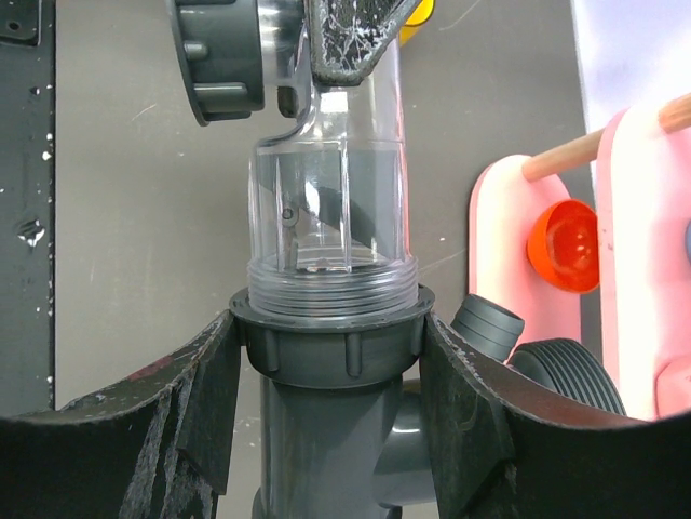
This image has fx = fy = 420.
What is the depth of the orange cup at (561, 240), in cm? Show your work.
True size ≈ 10.3 cm
Endpoints: (560, 202), (564, 289)
Size in pixels = √((564 − 560)² + (289 − 202)²) = 87 px
Depth = focal length × true size / size in pixels = 420 × 10.3 / 87 = 49.7 cm
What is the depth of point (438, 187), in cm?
52.9
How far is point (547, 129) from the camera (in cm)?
62.7
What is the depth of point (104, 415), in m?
0.06
